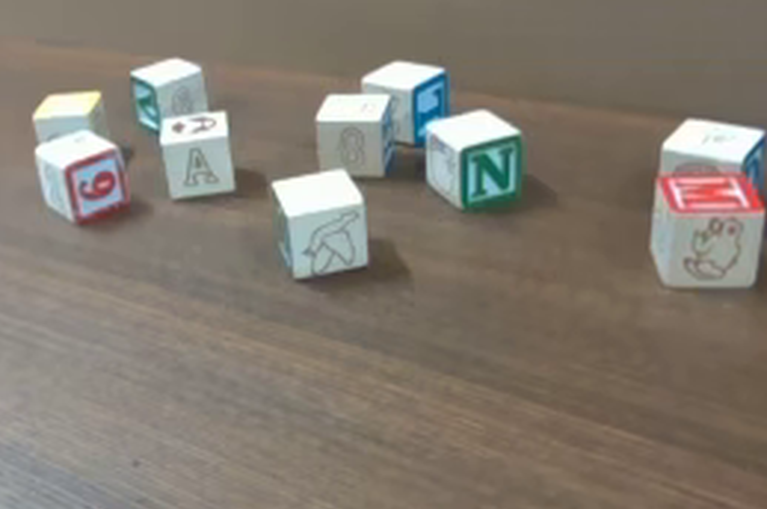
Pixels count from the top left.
<question>Estimate the camera's range to the green-marked cube located at (472, 158). A rough figure will do.</question>
<answer>16 inches</answer>
<question>Does the green-marked cube located at (472, 158) fit in 2 inches of space side to side? Answer yes or no.</question>
<answer>yes</answer>
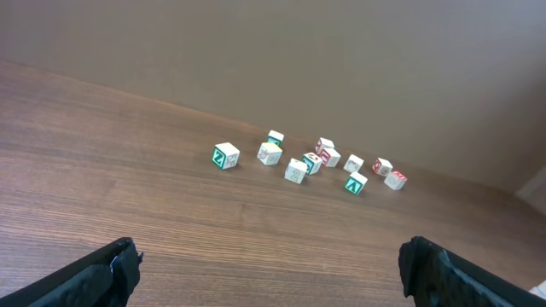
<question>Estimate the camera's range to the green-marked cube located at (226, 153). A rough figure will do.</question>
<answer>17 inches</answer>
